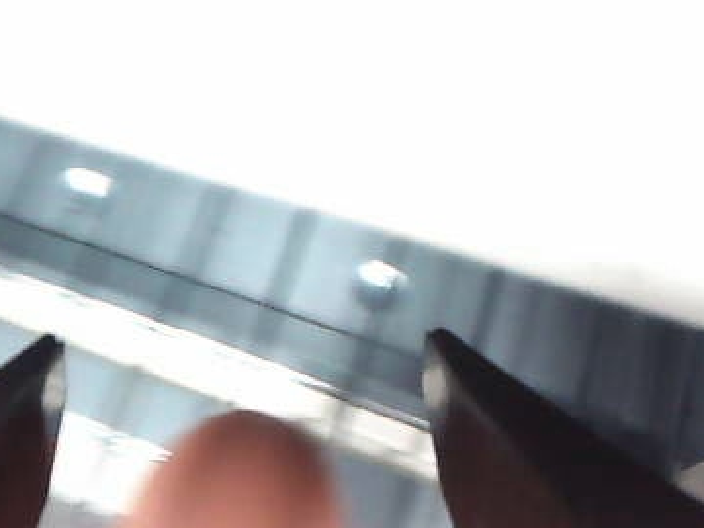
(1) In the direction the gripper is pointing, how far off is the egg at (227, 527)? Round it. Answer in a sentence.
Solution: Along where the gripper points, the separation between its tips and the egg at (227, 527) is 2 cm.
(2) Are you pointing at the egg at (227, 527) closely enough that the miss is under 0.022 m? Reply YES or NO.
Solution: NO
